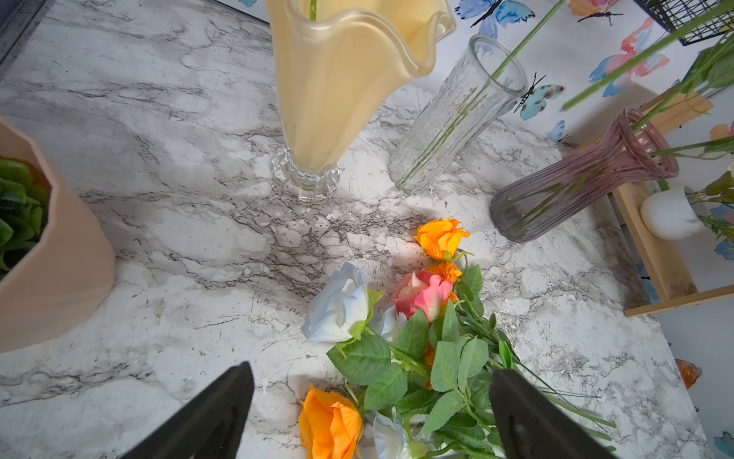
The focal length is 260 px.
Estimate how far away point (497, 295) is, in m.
0.409
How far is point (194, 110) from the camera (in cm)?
32.1
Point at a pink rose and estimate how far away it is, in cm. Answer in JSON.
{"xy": [421, 292], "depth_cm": 27.8}
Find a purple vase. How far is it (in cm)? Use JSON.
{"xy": [546, 196], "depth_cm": 38.4}
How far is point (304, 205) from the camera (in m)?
0.332
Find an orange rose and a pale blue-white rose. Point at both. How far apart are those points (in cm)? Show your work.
Orange rose: at (330, 419), depth ≈ 22.9 cm
Pale blue-white rose: at (340, 306), depth ≈ 20.6 cm
Gap in the image plane ≈ 10.0 cm
Depth gap = 22.9 − 20.6 = 2.3 cm
Distance = √(gap in the image plane² + depth gap²) = √(10.0² + 2.3²) = 10.3 cm
